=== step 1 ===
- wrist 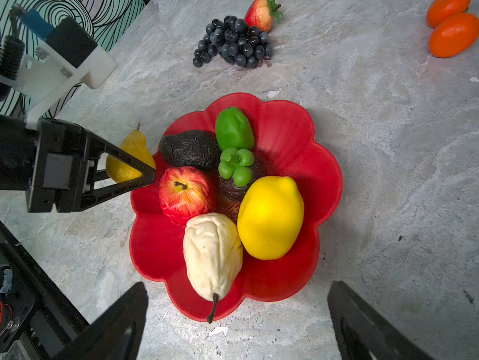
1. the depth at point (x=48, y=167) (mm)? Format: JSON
{"estimate_mm": 149}
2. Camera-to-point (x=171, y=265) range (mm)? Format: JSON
{"estimate_mm": 225}
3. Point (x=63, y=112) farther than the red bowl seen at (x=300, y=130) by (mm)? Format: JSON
{"estimate_mm": 276}
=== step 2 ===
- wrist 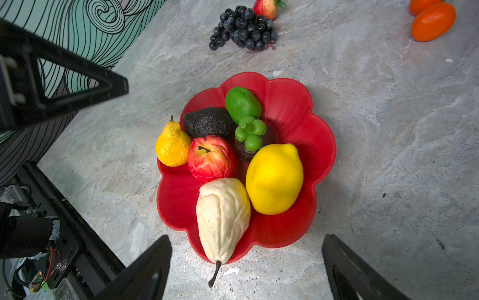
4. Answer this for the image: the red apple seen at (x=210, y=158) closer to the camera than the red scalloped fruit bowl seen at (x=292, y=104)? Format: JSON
{"estimate": true}
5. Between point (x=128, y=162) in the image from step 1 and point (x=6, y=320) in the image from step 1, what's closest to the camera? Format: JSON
{"estimate": "point (x=128, y=162) in the image from step 1"}
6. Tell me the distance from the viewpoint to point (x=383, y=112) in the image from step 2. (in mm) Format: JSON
{"estimate_mm": 239}
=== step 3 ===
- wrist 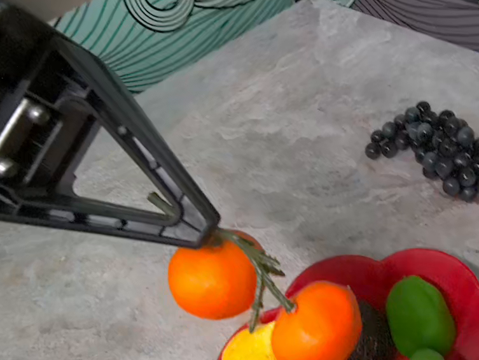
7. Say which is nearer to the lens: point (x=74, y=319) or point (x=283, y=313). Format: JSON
{"estimate": "point (x=283, y=313)"}
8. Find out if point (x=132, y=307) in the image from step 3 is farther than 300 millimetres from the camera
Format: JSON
{"estimate": true}
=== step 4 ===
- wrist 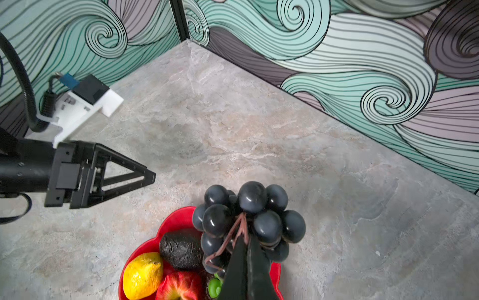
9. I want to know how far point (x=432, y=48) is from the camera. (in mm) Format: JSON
{"estimate_mm": 310}
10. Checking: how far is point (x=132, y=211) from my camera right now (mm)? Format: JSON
{"estimate_mm": 348}
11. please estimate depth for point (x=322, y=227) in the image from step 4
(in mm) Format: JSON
{"estimate_mm": 344}
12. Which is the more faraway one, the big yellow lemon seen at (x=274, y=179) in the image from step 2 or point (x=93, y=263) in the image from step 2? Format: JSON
{"estimate": "point (x=93, y=263) in the image from step 2"}
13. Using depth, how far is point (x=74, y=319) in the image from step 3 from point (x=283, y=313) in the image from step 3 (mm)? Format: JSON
{"estimate_mm": 335}
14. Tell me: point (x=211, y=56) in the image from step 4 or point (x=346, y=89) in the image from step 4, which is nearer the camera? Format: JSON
{"estimate": "point (x=346, y=89) in the image from step 4"}
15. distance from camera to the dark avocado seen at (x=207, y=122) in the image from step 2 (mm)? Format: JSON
{"estimate_mm": 256}
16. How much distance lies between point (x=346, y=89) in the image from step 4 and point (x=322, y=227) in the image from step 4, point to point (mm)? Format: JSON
{"estimate_mm": 334}
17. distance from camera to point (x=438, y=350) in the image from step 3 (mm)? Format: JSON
{"estimate_mm": 279}
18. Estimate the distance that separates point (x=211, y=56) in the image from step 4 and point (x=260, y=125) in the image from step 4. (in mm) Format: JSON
{"estimate_mm": 332}
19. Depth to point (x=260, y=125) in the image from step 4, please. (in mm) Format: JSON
{"estimate_mm": 467}
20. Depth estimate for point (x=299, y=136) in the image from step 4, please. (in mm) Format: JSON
{"estimate_mm": 453}
